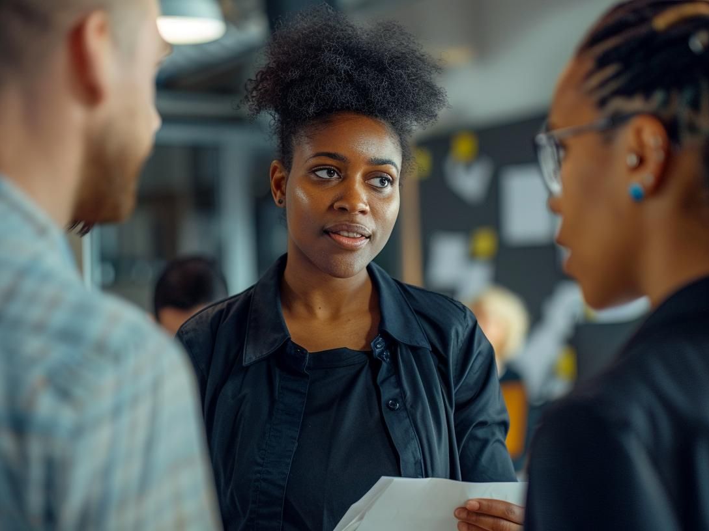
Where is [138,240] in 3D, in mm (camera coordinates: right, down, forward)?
(-1858, -216, 7693)

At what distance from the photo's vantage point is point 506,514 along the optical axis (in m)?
1.42

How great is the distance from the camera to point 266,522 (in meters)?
1.55

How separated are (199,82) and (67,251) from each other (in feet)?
23.5

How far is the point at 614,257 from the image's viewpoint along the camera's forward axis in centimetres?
96

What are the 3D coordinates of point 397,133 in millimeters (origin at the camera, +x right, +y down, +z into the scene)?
(89, -270, 1824)

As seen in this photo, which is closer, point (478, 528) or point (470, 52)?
point (478, 528)

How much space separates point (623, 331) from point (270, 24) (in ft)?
7.67

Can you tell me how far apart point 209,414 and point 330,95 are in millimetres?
659

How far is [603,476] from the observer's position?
32.3 inches

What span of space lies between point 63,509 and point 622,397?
501mm

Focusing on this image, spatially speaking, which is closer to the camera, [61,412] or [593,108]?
[61,412]

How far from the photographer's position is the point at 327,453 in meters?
1.60

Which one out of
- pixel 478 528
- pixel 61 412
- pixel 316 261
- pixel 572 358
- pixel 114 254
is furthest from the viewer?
pixel 114 254

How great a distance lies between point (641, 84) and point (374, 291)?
957 mm

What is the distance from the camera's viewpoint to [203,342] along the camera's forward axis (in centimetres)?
170

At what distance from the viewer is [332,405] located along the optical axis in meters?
1.65

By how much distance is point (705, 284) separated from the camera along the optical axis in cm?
88

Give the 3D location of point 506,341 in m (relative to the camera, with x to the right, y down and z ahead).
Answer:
(0.70, 0.35, 4.11)

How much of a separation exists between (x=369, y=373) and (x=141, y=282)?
6189 millimetres

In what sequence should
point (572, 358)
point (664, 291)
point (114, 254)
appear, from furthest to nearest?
point (114, 254), point (572, 358), point (664, 291)

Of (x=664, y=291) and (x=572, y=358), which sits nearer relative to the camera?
(x=664, y=291)

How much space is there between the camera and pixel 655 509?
81 cm
